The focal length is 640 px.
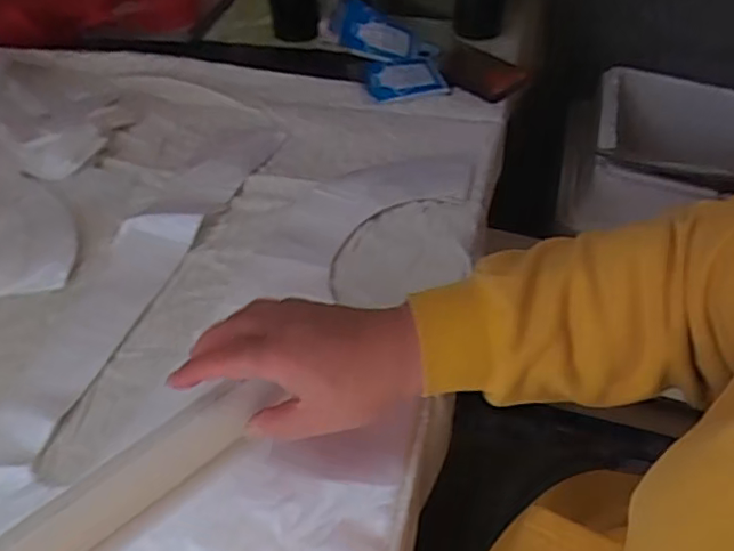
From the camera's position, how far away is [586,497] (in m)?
0.467

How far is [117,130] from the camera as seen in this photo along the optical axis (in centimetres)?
68.9

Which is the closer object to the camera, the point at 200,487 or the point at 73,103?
the point at 200,487

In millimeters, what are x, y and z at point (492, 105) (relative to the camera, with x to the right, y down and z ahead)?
(139, -187, 710)

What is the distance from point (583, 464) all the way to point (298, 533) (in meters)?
0.257

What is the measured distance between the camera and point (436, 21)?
2.692 feet

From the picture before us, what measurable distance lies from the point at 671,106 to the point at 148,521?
887mm

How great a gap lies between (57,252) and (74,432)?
17.9cm

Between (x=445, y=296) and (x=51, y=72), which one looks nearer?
(x=445, y=296)

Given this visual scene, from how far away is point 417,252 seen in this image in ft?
1.874

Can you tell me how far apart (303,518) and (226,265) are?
9.49 inches

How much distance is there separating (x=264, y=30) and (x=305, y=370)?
580 millimetres

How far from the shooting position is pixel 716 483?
0.247 metres

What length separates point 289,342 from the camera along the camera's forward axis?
39.8cm

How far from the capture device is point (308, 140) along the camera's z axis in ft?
2.225

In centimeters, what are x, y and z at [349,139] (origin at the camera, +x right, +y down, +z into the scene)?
(-1.7, -14.1, 67.1)

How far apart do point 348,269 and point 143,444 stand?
0.226m

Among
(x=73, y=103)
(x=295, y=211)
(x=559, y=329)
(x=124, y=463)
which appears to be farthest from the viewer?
(x=73, y=103)

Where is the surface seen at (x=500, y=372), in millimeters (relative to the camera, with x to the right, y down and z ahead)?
(82, 59, 387)

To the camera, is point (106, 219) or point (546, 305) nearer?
point (546, 305)

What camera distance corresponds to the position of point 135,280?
0.549m

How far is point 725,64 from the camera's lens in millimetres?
1010

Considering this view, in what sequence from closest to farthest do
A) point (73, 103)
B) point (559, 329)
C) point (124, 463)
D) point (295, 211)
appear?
1. point (559, 329)
2. point (124, 463)
3. point (295, 211)
4. point (73, 103)
